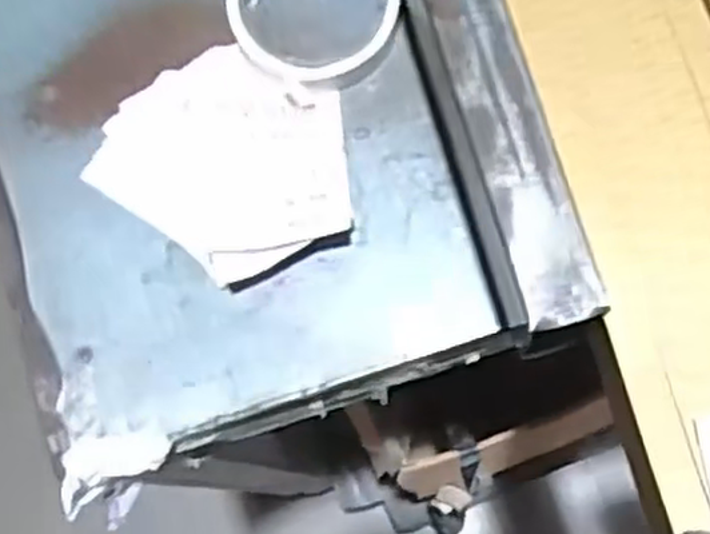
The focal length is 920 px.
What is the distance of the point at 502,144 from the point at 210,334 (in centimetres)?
18.9

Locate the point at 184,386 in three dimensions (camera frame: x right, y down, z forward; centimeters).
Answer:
(-8.9, 6.4, 49.8)

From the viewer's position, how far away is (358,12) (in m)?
0.540

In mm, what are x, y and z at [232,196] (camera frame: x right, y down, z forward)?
(-65, -37, 514)

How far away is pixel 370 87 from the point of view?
0.525 m

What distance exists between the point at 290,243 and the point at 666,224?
0.644 feet

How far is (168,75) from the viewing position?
541 millimetres

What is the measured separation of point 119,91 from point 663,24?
0.298 m

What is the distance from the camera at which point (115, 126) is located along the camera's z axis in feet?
1.753

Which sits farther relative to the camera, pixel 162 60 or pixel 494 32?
pixel 162 60

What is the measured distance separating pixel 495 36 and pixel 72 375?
281 mm

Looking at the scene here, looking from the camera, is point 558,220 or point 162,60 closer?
point 558,220

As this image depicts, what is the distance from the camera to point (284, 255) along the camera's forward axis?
1.643 ft

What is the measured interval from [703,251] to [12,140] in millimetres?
373

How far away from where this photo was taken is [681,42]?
0.455 m

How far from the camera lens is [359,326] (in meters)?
0.494

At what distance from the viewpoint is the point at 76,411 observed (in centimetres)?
50.1

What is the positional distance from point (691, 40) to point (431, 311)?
0.629 feet

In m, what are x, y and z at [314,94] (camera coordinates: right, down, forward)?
(-0.021, -0.095, 0.525)

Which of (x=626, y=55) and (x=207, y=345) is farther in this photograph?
(x=207, y=345)

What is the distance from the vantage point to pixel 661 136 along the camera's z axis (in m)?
0.438
